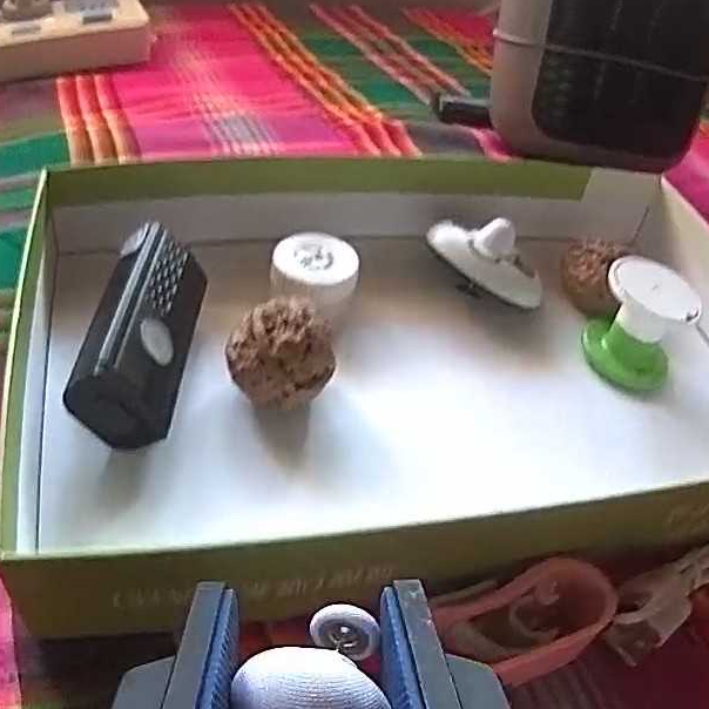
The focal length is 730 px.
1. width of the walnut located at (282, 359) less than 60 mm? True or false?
true
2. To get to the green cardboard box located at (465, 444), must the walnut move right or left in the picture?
right
